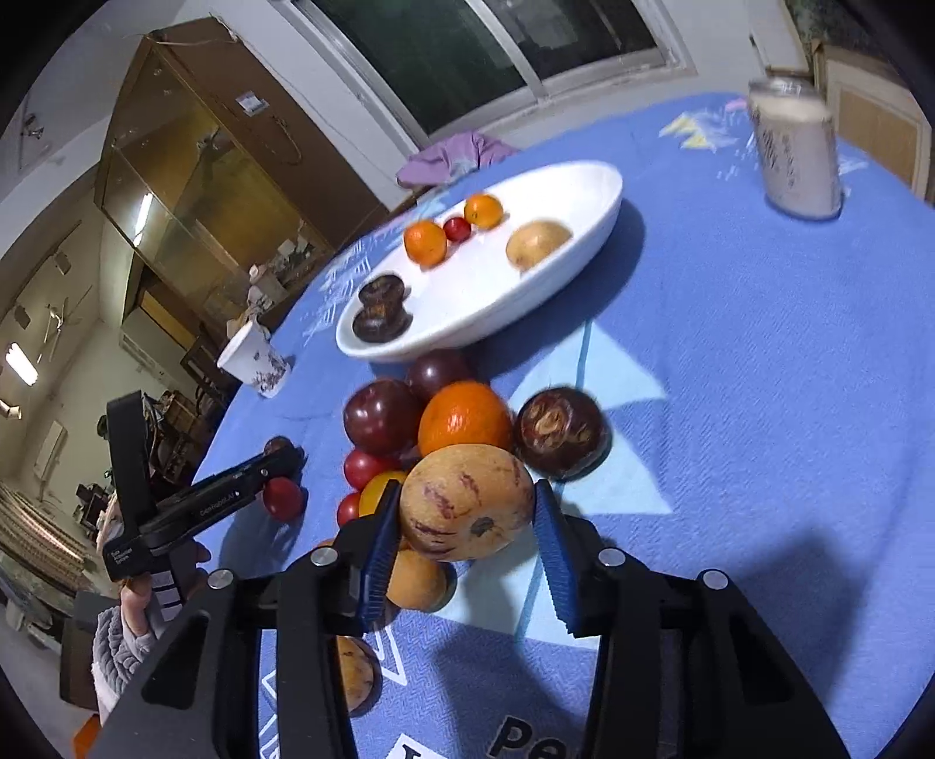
Determine whether the pale speckled fruit at pixel (468,499) is narrower than 2.9 centimeters. (yes/no)
=> no
I need to know which of the white plate and the pale speckled fruit at pixel (468,499) is farther from the camera.
=> the white plate
